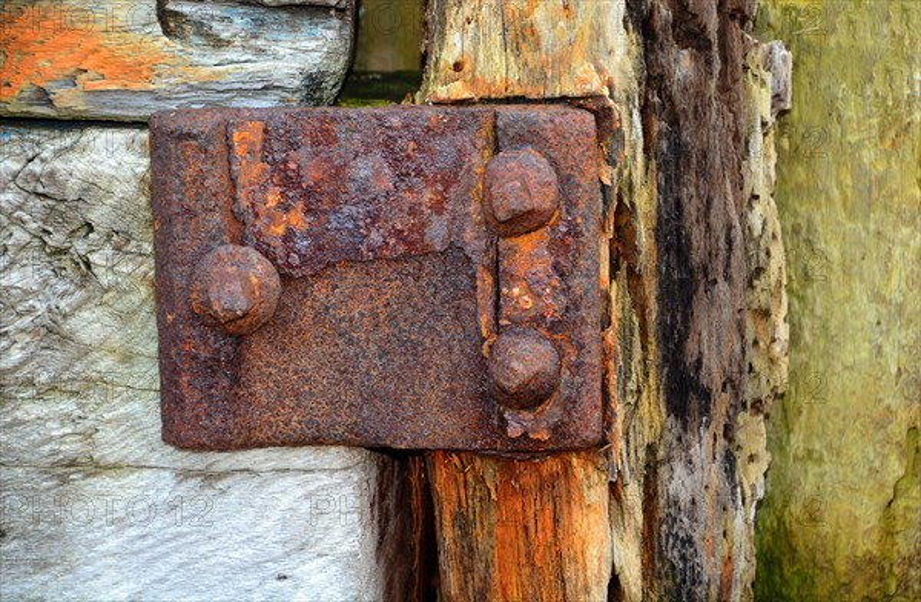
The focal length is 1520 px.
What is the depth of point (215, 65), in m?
0.725
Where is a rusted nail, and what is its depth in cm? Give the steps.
Location: (235, 289)
Opposite edges: (204, 257), (266, 321)
Apparent size = sqrt((266 - 204)**2 + (321 - 257)**2) = 89 px
Actual size ~ 4.0 cm
Distance = focal length * actual size / apparent size = 1520 * 4.0 / 89 = 68.3 cm
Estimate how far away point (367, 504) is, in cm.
74.7
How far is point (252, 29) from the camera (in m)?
0.725
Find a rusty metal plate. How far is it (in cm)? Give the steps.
Location: (378, 278)
Opposite edges: (157, 269), (599, 287)
Apparent size = sqrt((599 - 157)**2 + (287 - 269)**2) = 442 px
Actual size ~ 20.1 cm
Distance = focal length * actual size / apparent size = 1520 * 20.1 / 442 = 69.1 cm
